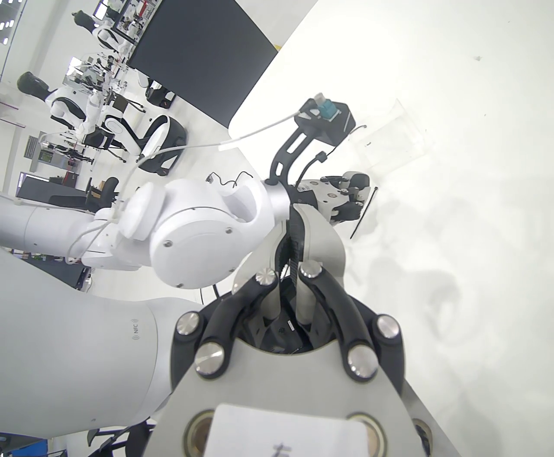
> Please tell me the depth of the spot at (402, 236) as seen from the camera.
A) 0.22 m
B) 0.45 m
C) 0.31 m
C
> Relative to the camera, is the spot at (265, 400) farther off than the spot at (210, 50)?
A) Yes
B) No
B
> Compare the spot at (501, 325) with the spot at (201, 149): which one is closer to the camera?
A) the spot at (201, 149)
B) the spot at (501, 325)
B
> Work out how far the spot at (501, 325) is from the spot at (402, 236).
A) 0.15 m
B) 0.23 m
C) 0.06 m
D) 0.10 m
A
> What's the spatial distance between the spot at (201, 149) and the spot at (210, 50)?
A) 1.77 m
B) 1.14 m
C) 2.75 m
B
